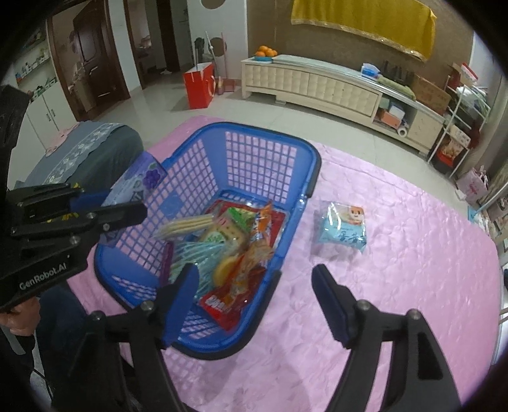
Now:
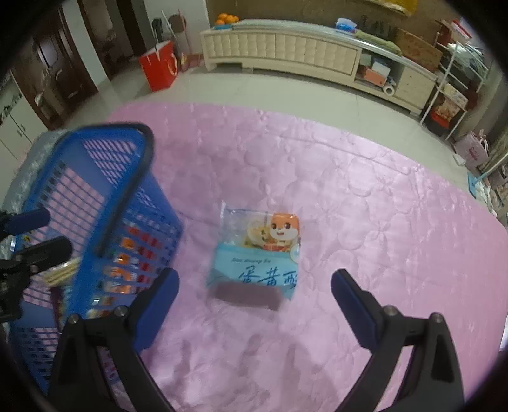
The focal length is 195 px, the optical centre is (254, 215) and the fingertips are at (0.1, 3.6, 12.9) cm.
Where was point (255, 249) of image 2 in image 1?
[344, 223]
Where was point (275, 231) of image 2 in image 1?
[353, 214]
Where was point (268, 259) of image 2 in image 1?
[351, 228]
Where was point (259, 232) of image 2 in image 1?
[345, 214]
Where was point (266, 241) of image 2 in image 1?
[349, 219]
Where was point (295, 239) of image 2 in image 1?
[363, 220]
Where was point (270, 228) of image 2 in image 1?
[350, 212]
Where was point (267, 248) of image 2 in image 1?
[350, 223]
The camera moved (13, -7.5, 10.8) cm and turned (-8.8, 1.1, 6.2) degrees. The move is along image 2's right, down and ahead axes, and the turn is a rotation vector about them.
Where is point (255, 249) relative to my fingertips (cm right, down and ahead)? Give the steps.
Match in image 1: (344, 223)
Lens distortion: too large to triangulate
Depth by eye ≈ 16.9 cm
Right of the camera = (x - centre x) · depth / focal length = (255 - 254) · 16.9 / 195 = 0.1 cm
Down from the camera = (y - centre y) · depth / focal length = (249 - 215) · 16.9 / 195 = 2.9 cm
Offset = (right, down, depth) - fingertips = (0.1, 2.9, 16.9) - (0.1, 3.6, 12.9) = (0.0, -0.7, 4.0) cm
Between the fingers? no
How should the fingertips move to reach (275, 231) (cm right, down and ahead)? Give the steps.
Match in image 1: (353, 214)
Lens distortion: too large to triangulate
Depth by eye ≈ 17.4 cm
Right of the camera = (x - centre x) · depth / focal length = (275 - 254) · 17.4 / 195 = 1.9 cm
Down from the camera = (y - centre y) · depth / focal length = (231 - 215) · 17.4 / 195 = 1.4 cm
Offset = (right, down, depth) - fingertips = (1.9, 1.4, 17.4) - (0.1, 3.6, 12.9) = (1.8, -2.2, 4.5) cm
Between the fingers? no
